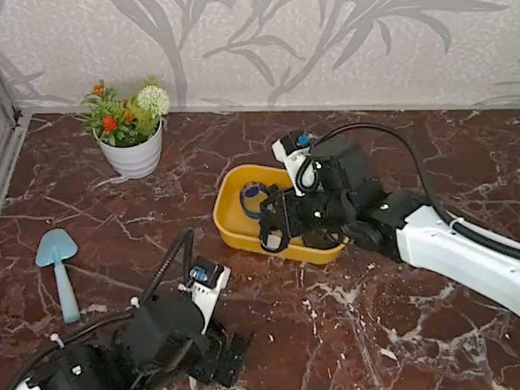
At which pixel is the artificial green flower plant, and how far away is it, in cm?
(118, 121), 100.5 cm
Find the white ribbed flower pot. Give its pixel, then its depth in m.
(139, 159), 1.064 m
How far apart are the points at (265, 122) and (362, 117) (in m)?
0.216
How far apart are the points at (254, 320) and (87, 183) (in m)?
0.445
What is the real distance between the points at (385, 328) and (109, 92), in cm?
63.6
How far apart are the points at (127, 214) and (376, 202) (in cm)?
54.1
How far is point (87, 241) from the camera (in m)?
1.021
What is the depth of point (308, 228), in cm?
78.4
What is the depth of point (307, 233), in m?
0.791
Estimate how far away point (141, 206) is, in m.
1.076
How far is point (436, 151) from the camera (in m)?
1.165
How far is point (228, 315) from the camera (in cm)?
93.8
